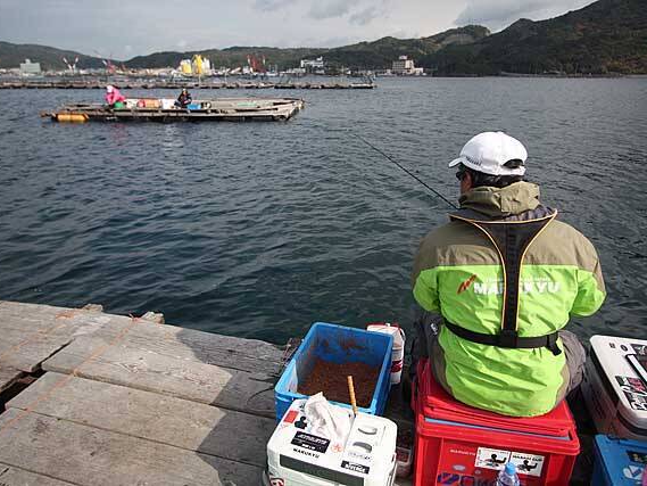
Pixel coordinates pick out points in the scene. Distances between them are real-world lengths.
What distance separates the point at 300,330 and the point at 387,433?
4.70 m

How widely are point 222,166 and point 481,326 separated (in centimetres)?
1903

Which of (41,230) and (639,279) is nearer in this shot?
(639,279)

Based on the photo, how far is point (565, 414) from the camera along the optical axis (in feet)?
8.94

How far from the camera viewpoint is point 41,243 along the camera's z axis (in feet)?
37.0

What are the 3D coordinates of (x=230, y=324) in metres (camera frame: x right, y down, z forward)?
(-1.66, 1.47, 7.50)

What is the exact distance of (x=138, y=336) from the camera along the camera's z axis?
16.4ft

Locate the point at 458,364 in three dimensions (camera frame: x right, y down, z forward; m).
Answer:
(0.89, 0.80, 2.70)

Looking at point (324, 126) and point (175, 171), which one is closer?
point (175, 171)

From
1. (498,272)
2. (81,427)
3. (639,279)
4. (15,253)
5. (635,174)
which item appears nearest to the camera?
(498,272)

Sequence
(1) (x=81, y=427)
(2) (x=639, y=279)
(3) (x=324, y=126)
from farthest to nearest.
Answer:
(3) (x=324, y=126) → (2) (x=639, y=279) → (1) (x=81, y=427)

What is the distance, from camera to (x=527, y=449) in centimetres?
261

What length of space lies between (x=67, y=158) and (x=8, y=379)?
2074cm

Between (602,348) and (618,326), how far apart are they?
15.4ft

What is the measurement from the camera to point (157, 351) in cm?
474

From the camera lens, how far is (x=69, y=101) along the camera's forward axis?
2270 inches

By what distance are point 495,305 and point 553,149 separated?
23.7 m

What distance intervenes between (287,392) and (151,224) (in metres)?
10.5

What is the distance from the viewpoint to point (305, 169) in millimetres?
19107

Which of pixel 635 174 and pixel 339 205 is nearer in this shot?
pixel 339 205

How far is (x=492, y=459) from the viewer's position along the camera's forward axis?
2.71 meters

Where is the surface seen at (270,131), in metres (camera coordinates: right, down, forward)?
(-3.94, -8.27, 31.00)

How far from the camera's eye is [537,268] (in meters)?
2.48
